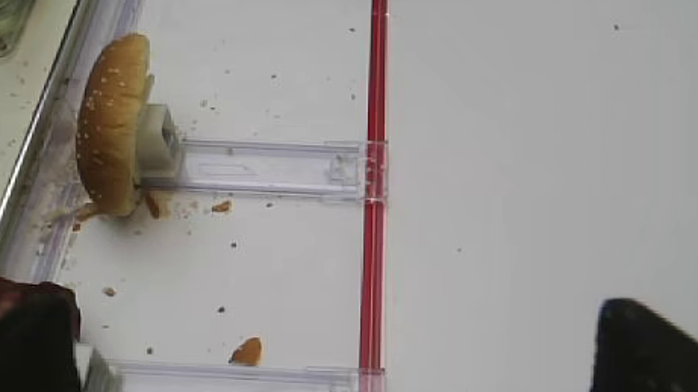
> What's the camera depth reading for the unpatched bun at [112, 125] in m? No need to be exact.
0.34
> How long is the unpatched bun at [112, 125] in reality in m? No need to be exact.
0.09
